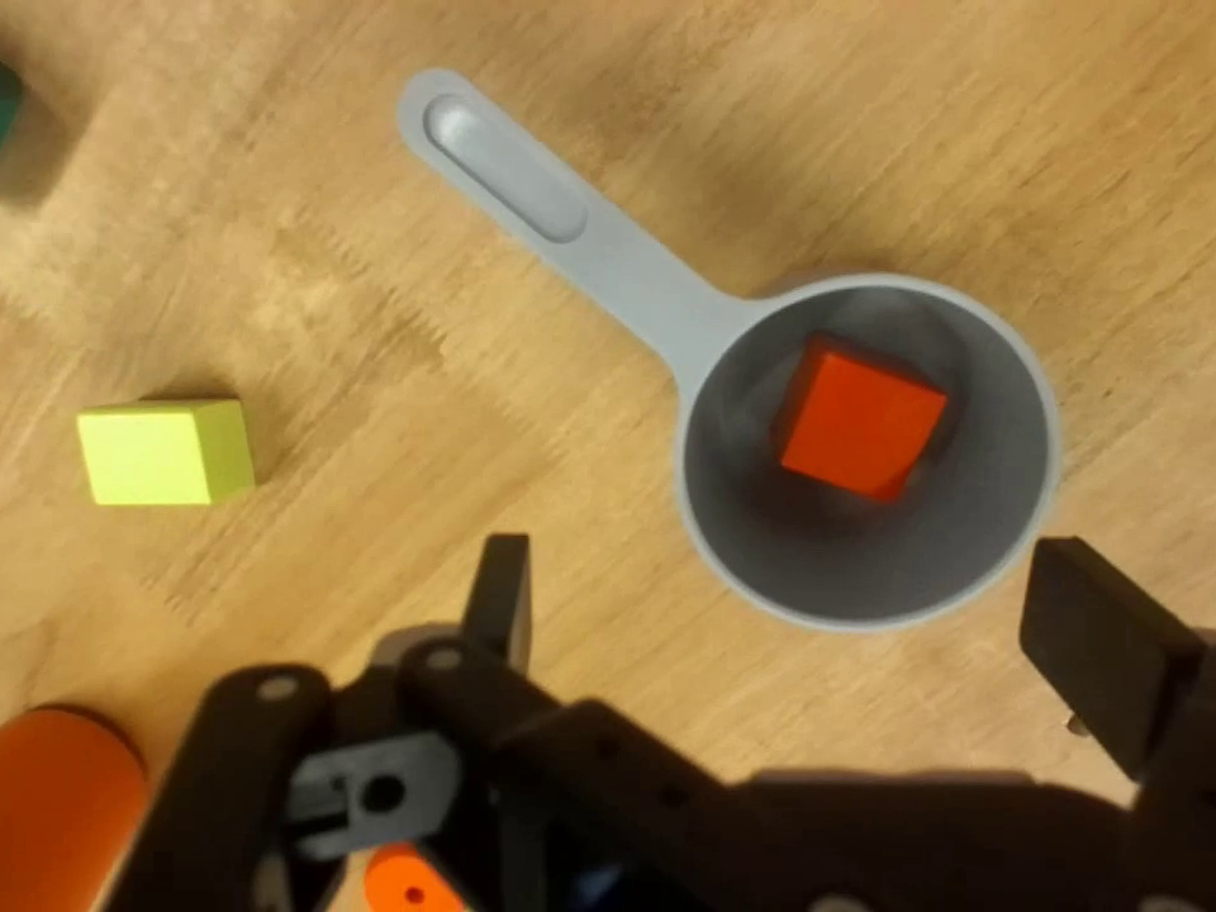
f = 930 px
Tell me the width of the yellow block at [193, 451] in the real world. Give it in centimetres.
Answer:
Somewhere near 2.9 cm.
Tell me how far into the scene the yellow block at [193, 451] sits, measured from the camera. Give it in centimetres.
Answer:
Estimated at 25.5 cm.
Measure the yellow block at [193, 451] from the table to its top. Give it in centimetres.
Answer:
Its top is 2.9 cm up.
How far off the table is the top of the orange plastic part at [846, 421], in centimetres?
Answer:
It reaches 3.9 cm.
